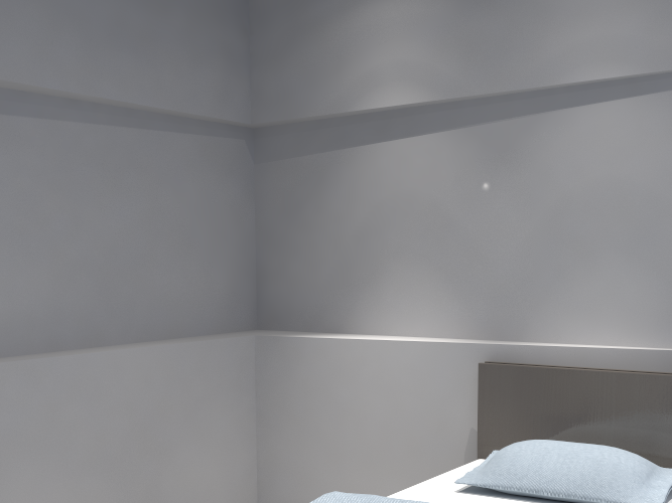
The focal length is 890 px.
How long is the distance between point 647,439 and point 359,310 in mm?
1567

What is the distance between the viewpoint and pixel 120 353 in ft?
12.7

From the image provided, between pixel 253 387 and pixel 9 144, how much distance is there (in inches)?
66.3

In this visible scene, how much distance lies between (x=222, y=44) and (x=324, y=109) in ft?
2.07

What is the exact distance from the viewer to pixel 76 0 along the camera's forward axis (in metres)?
3.80

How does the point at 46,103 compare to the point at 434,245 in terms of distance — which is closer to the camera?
the point at 46,103

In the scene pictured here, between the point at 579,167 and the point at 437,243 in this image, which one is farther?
the point at 437,243

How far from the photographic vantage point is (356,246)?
4.48 meters

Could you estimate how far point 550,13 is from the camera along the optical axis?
3.82m

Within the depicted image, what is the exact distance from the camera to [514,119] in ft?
13.1

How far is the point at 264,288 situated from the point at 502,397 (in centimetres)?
158

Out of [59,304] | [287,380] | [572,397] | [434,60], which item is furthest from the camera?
[287,380]

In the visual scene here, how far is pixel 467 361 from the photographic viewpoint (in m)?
3.95

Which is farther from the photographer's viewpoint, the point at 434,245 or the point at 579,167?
the point at 434,245

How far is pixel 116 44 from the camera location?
3976mm

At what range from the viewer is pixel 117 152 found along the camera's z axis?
4108 millimetres

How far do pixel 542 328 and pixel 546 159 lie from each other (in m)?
0.73

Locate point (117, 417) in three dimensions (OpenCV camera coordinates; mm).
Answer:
(-949, 724, 3842)

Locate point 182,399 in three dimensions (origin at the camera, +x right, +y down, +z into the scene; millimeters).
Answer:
(-714, 693, 4136)

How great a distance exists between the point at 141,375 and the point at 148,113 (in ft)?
4.12

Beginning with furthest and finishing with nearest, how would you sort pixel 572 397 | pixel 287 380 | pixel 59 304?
pixel 287 380, pixel 59 304, pixel 572 397

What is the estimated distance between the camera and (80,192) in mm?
3935

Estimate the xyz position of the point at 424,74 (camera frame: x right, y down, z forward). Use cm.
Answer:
(41, -81, 416)
